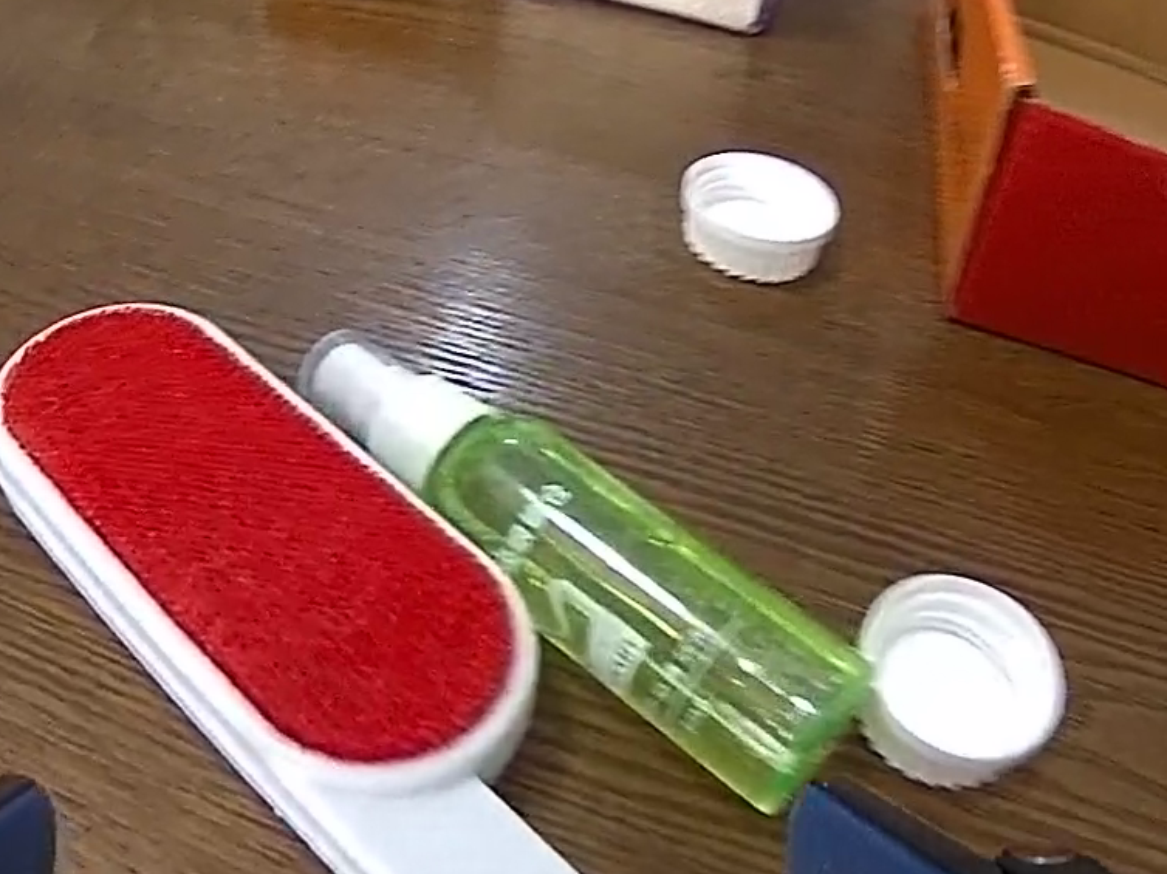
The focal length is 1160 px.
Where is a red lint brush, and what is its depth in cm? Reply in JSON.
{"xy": [341, 645], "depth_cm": 18.7}
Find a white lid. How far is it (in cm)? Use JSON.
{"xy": [969, 695], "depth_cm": 19.9}
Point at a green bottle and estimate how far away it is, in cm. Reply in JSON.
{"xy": [703, 645], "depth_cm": 19.0}
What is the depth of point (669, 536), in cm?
20.1
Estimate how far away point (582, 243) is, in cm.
30.2
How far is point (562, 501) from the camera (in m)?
0.21
